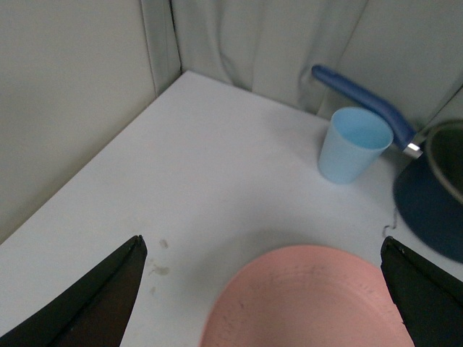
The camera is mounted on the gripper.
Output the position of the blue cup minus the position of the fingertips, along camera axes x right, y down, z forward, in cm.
16.5, -7.9, 29.0
